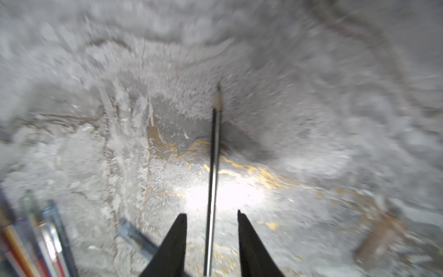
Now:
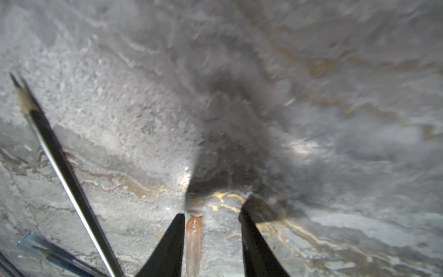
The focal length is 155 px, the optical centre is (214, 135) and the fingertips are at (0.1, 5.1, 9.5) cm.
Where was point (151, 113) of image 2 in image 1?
[310, 123]
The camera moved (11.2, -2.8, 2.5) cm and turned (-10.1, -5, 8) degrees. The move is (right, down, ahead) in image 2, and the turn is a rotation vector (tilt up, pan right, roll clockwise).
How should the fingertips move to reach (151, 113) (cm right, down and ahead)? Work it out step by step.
Match in image 1: (310, 123)
Lens distortion: small
Without the rotation = (310, 123) rotated by (10.1, 5, -8) degrees = (329, 77)
Parallax in x = 329 - 151 = 178 px
Pixels from centre = 329 - 214 = 115 px
Depth = (focal length * move right - pixels from centre * move ahead) / parallax = (155 * 11.2 - 115 * 2.5) / 178 = (1736 - 287.5) / 178 = 1448.5 / 178 = 8.1 cm
Right of the camera = (x - centre x) * depth / focal length = (151 - 214) * 8.1 / 155 = -3.3 cm
Down from the camera = (y - centre y) * depth / focal length = (113 - 135) * 8.1 / 155 = -1.1 cm
From the fingertips = (right, down, depth) - fingertips = (-3.3, -1.1, 8.1) - (0.1, 5.1, 9.5) = (-3.4, -6.2, -1.4) cm
Is that point where the fingertips would close? no
